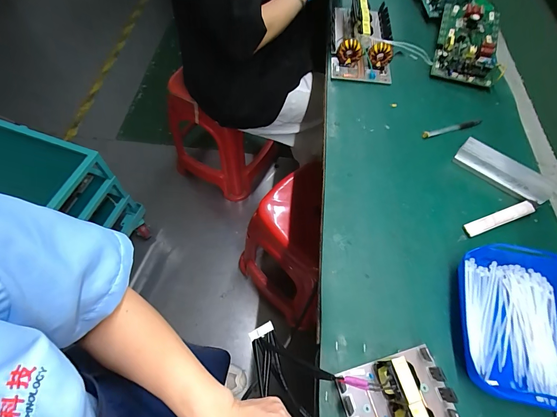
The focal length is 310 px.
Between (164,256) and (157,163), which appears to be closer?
(164,256)

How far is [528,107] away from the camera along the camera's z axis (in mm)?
617

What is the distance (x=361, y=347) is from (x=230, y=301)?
31.36 inches

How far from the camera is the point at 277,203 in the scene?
0.80 meters

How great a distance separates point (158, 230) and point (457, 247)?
1.11m

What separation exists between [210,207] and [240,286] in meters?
0.43

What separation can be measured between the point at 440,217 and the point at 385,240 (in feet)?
0.34

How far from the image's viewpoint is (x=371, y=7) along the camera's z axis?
725 millimetres

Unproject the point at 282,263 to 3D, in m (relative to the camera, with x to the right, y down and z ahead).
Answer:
(0.012, 0.154, 0.853)

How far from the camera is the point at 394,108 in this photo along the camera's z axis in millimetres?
617

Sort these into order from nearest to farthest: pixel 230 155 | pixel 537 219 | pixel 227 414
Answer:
pixel 227 414 < pixel 537 219 < pixel 230 155

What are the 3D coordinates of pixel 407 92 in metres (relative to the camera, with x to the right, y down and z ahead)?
(0.268, -0.243, 0.637)

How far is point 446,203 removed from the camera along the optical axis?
1.688 ft

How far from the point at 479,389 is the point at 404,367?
0.399 feet

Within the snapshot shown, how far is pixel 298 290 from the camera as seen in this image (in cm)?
88.9

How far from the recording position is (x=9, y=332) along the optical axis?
16.2 centimetres

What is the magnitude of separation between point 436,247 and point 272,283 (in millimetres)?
651

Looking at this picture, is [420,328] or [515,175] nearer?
[420,328]

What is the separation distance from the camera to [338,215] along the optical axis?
503 mm

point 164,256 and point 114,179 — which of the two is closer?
point 114,179

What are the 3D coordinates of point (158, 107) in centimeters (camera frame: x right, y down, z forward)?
(-56.7, -48.0, 144.5)

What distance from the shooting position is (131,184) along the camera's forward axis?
140.6 centimetres

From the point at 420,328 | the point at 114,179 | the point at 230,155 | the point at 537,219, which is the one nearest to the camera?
the point at 420,328
